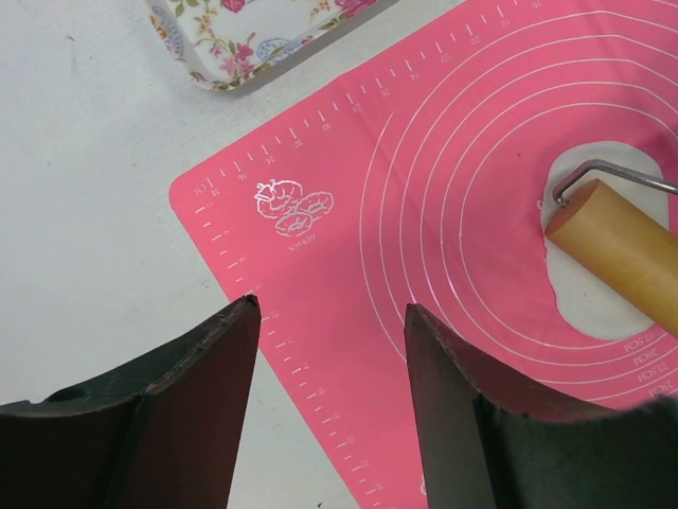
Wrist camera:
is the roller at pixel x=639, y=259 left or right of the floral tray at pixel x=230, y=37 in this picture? Right.
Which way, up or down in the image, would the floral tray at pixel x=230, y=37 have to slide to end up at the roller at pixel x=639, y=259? Down.
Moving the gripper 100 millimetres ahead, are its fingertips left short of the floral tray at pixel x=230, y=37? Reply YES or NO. YES.
